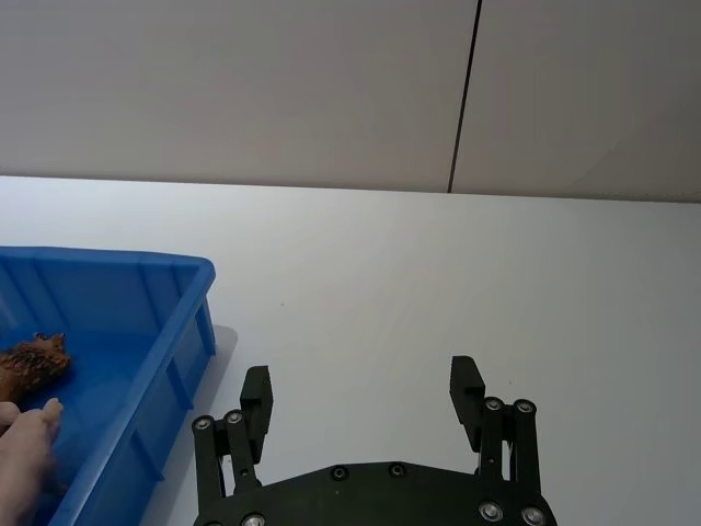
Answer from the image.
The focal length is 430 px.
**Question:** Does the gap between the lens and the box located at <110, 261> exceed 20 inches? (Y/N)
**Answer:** N

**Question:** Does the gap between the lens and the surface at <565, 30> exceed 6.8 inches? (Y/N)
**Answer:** Y

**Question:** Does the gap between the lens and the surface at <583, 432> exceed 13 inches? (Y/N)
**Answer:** N

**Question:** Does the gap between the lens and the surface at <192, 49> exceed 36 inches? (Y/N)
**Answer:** N

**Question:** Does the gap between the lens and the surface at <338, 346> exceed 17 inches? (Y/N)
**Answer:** N

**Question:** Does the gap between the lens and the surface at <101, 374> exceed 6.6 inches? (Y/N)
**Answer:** Y

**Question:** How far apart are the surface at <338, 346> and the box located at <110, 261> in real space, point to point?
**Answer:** Estimated: 6.7 inches.

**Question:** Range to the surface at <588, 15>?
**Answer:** About 16.2 inches.

